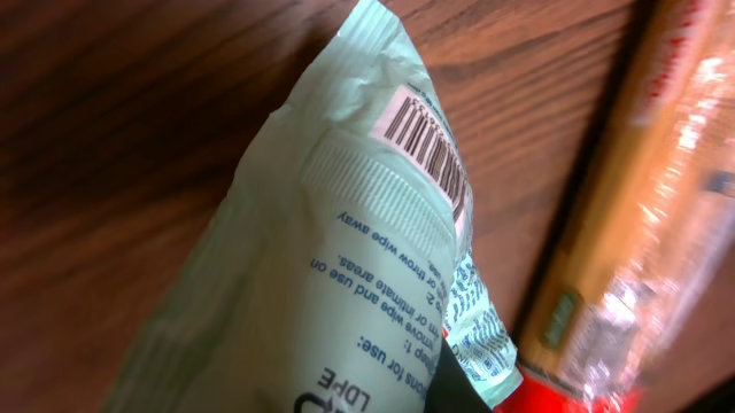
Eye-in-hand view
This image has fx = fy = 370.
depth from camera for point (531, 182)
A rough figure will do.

15 cm

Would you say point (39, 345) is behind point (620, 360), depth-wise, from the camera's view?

No

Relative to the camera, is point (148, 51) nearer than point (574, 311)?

Yes

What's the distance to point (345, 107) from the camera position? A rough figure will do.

7 cm

